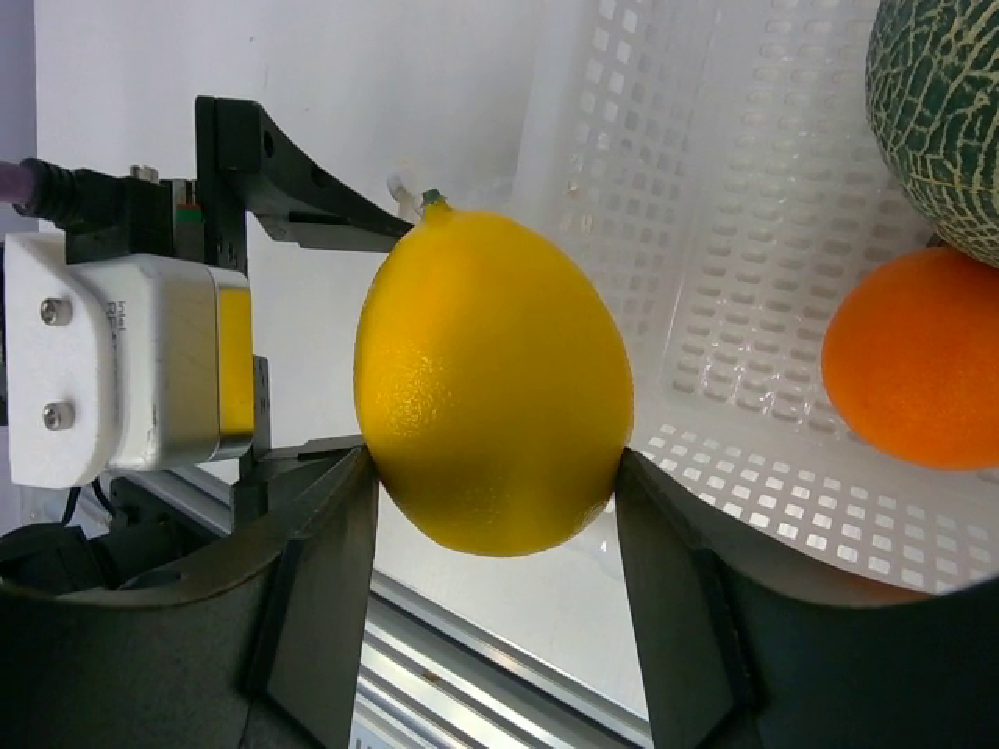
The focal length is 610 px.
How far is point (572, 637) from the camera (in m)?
0.359
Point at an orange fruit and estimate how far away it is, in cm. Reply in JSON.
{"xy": [910, 350], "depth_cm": 19.0}
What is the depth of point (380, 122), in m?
0.377
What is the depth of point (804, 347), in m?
0.270
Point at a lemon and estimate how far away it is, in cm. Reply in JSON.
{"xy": [494, 373], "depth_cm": 12.3}
